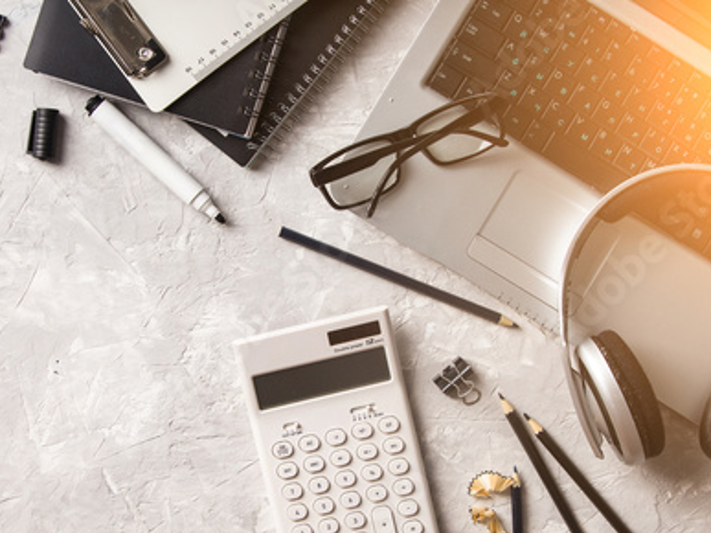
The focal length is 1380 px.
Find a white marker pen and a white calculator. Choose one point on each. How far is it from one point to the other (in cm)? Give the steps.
White marker pen: at (151, 157), depth ≈ 93.1 cm
White calculator: at (337, 442), depth ≈ 91.6 cm
Offset across the image ≈ 22.7 cm
Depth offset = 93.1 - 91.6 = 1.5 cm
Total distance = sqrt(offset across the image^2 + depth offset^2) = sqrt(22.7^2 + 1.5^2) = 22.7 cm
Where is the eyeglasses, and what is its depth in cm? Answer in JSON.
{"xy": [401, 144], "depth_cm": 89.4}
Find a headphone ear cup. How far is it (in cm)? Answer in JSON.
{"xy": [634, 390], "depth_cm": 86.1}
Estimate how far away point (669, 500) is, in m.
0.919
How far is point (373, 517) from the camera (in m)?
0.915
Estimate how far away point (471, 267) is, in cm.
90.8
